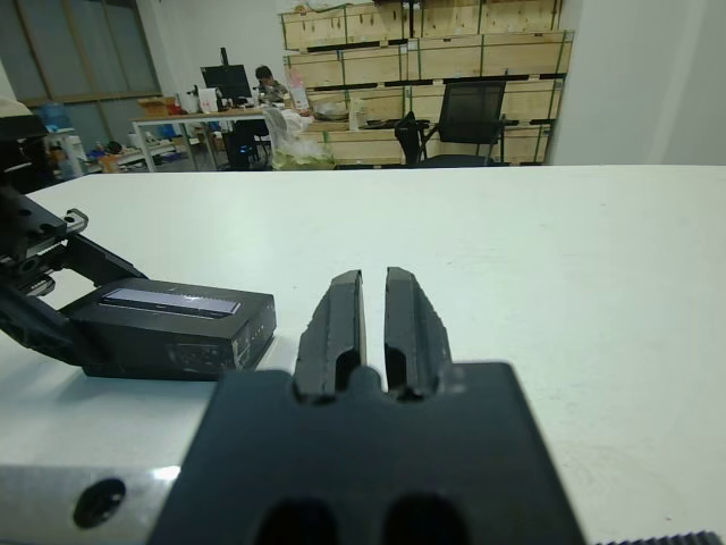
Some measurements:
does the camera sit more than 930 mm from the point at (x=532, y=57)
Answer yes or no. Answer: Yes.
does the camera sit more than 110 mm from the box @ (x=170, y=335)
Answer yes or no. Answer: Yes.
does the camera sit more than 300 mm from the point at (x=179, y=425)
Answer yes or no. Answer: No.
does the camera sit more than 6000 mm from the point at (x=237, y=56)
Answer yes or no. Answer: No.
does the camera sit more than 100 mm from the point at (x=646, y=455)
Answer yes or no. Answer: Yes.
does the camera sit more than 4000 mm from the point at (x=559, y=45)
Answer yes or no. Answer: No.
